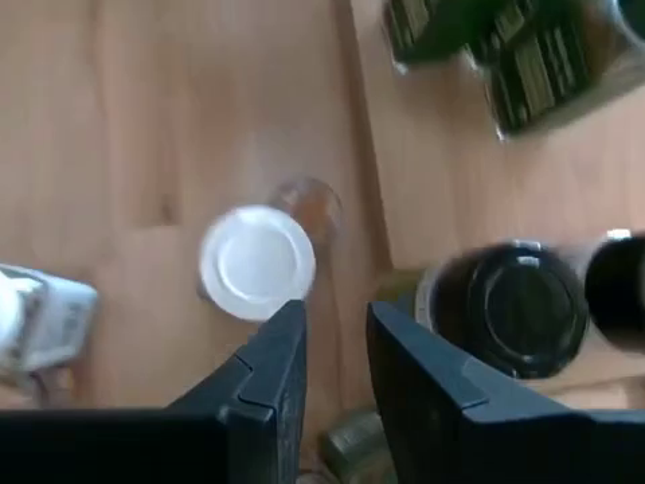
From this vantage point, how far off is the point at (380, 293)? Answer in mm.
Maybe 271 millimetres.
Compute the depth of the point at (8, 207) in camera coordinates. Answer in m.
About 0.248 metres.
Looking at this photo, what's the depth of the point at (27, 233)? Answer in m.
That's 0.248 metres.
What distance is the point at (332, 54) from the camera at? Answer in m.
The point at (332, 54) sits about 0.304 metres away.
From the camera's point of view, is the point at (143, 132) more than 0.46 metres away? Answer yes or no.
No
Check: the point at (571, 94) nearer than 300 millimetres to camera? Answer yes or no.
Yes
